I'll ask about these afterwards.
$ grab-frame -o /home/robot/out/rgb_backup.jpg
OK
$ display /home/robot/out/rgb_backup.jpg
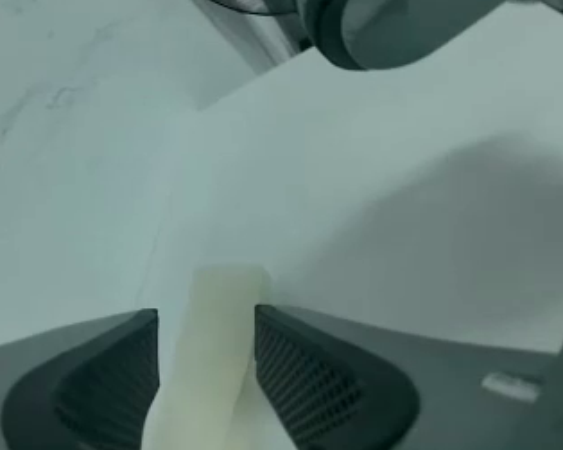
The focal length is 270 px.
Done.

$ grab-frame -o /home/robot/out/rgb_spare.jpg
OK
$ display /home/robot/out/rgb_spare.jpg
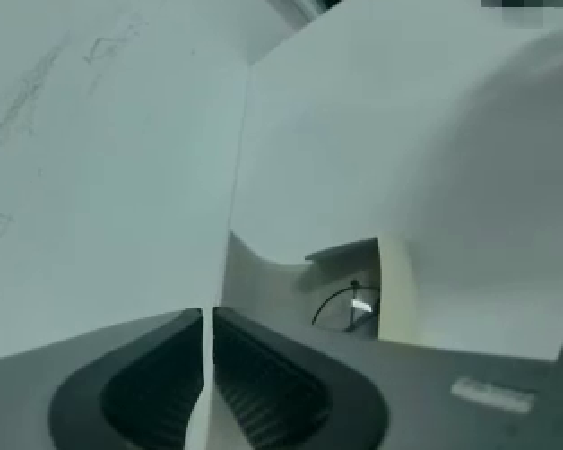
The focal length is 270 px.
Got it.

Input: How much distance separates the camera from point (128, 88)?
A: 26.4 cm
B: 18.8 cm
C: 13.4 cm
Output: B: 18.8 cm
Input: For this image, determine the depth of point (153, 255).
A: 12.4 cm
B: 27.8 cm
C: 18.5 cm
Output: C: 18.5 cm
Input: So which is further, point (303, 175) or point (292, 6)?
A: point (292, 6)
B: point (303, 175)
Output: A: point (292, 6)
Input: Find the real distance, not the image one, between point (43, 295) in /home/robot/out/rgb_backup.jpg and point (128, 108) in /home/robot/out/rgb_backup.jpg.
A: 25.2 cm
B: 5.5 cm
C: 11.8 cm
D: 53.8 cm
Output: A: 25.2 cm
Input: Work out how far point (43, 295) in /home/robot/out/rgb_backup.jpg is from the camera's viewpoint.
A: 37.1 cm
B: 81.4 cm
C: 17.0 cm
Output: C: 17.0 cm
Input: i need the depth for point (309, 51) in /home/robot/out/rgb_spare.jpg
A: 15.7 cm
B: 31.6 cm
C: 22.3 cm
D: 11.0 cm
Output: B: 31.6 cm
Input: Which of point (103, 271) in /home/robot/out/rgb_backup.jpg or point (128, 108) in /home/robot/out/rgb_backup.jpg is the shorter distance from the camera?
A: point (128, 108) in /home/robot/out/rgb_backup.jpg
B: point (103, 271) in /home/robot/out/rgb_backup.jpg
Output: B: point (103, 271) in /home/robot/out/rgb_backup.jpg
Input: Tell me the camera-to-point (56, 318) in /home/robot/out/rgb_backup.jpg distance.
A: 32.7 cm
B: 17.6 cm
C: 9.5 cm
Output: B: 17.6 cm
